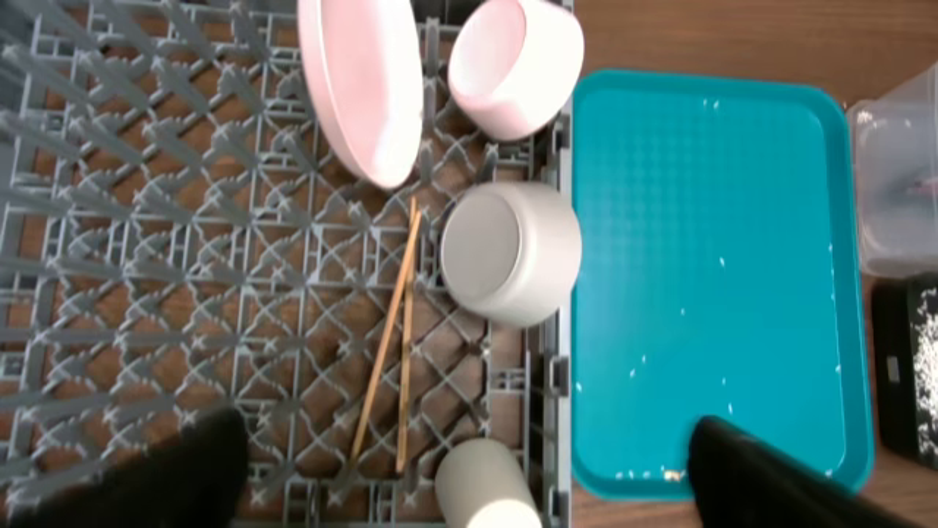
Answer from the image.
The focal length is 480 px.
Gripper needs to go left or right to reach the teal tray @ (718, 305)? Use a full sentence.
Relative to my fingers, the teal tray @ (718, 305) is on my right.
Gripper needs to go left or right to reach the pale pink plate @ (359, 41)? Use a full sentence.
Relative to my fingers, the pale pink plate @ (359, 41) is on my left.
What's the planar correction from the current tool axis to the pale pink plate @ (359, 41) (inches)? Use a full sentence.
In the gripper frame, pointing the fingers straight at the pale pink plate @ (359, 41) calls for a shift of 3.3 in to the left and 2.6 in up.
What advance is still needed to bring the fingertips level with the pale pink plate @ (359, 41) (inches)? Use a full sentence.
Depth-wise, along the approach, the pale pink plate @ (359, 41) lies in front of the fingers by 12.8 in.
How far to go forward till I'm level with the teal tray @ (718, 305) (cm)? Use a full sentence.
Along where the gripper points, the separation between its tips and the teal tray @ (718, 305) is 33.5 cm.
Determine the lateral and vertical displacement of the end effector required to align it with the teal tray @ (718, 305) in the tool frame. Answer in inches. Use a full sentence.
To center the teal tray @ (718, 305) on the tool axis, the gripper moves 9.7 in to the right and 6.7 in down.
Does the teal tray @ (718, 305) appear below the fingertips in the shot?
No.
